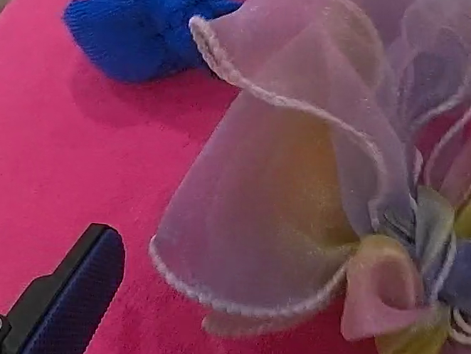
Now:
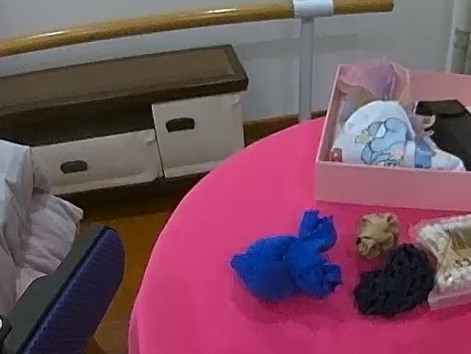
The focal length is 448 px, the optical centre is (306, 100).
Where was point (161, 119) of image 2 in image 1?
out of view
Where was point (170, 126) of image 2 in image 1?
out of view
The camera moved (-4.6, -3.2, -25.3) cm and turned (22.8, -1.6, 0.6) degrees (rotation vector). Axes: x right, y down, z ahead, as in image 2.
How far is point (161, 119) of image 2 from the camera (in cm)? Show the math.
In image 1: out of view, so can't triangulate
Depth by eye ≈ 147.0 cm
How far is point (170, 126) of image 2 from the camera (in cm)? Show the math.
In image 1: out of view, so can't triangulate
Depth by eye ≈ 149.2 cm
